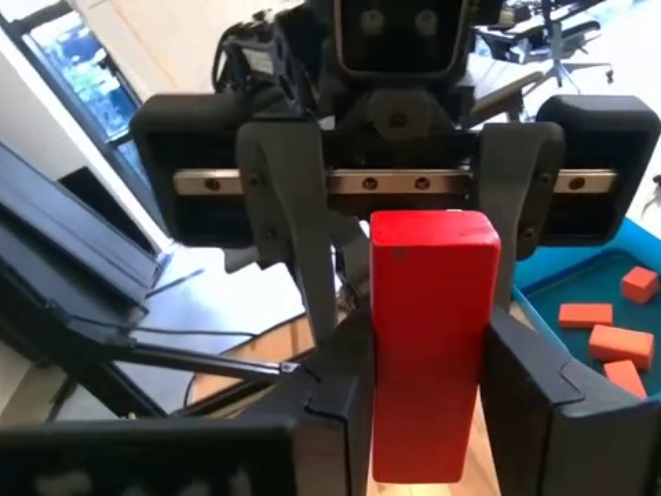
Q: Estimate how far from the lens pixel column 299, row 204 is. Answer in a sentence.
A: Looking through the camera, pixel column 299, row 204 is about 0.14 meters away.
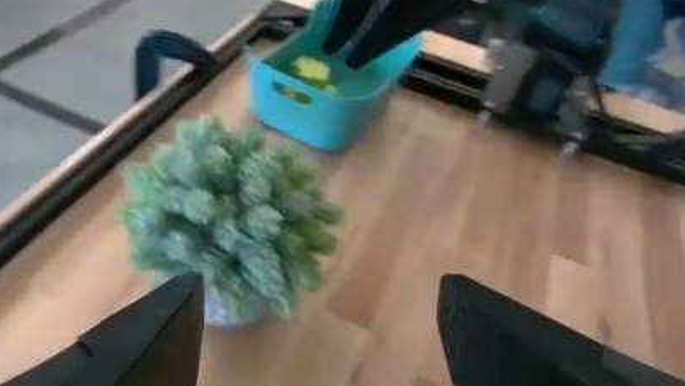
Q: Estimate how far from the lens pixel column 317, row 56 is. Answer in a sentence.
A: Looking through the camera, pixel column 317, row 56 is about 0.71 meters away.
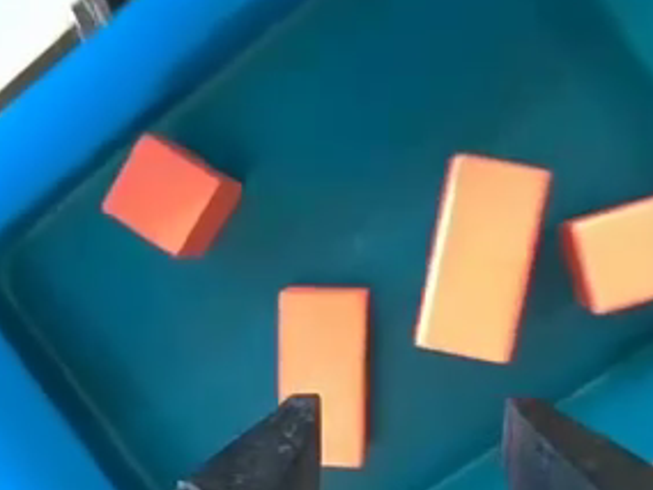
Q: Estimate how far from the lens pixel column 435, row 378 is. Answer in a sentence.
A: Looking through the camera, pixel column 435, row 378 is about 0.26 meters away.
